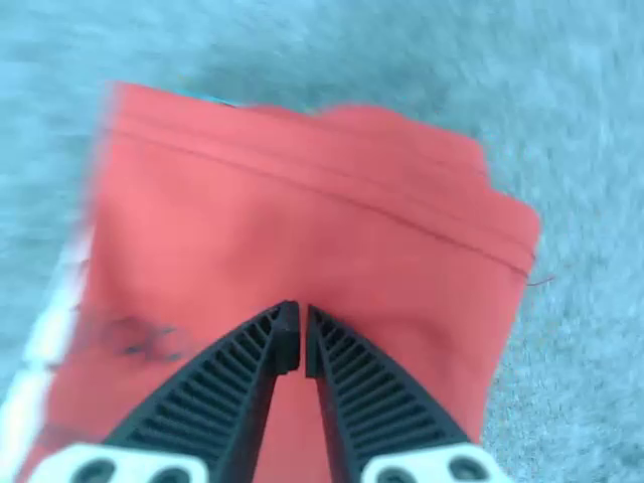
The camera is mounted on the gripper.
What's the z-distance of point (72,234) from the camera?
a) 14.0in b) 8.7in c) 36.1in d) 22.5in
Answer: b)
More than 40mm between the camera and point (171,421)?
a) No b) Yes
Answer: b)
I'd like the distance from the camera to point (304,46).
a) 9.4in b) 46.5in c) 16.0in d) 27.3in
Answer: a)
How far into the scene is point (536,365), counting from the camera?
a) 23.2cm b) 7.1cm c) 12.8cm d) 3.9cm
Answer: a)
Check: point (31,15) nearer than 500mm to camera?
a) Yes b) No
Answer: a)
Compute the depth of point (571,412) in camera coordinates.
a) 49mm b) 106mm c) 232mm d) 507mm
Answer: c)
